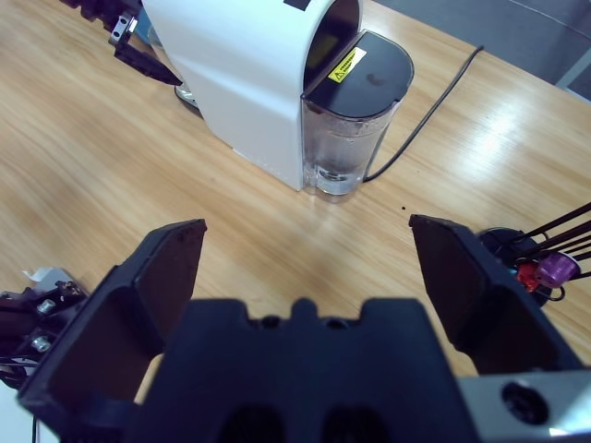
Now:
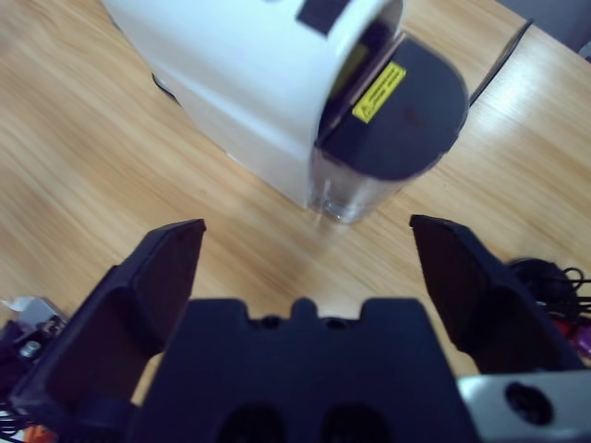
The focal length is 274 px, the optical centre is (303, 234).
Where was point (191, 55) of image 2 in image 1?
[212, 45]
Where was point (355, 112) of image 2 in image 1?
[330, 76]
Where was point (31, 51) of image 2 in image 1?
[74, 77]
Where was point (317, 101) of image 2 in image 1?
[300, 56]
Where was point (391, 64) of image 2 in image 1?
[356, 48]
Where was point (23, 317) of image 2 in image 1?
[41, 285]
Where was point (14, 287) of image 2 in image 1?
[35, 261]
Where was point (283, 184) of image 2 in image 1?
[280, 163]
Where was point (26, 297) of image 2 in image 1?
[45, 268]
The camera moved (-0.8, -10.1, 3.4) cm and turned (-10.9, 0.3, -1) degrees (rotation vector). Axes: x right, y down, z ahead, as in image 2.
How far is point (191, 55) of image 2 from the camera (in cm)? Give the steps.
Same point in image 1: (212, 45)
Lens distortion: small
Corrected for the turn = (212, 45) rotated by (10.9, -0.3, 1) degrees = (199, -47)
Shift in y = -47 − 55 = -102 px
Pixels from centre = -47 − 234 = -281 px
Depth = (focal length × move down − pixels from centre × move ahead) / shift = (274 × (-10.1) − (-281) × 3.4) / (-102) = (-2767.4 − (-955.4)) / (-102) = -1812 / (-102) = 17.8 cm
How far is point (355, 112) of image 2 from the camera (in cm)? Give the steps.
Same point in image 1: (330, 76)
Lens distortion: small
Corrected for the turn = (330, 76) rotated by (10.9, -0.3, 1) degrees = (336, -2)
Shift in y = -2 − 112 = -114 px
Pixels from centre = -2 − 234 = -236 px
Depth = (focal length × move down − pixels from centre × move ahead) / shift = (274 × (-10.1) − (-236) × 3.4) / (-114) = (-2767.4 − (-802.4)) / (-114) = -1965 / (-114) = 17.2 cm
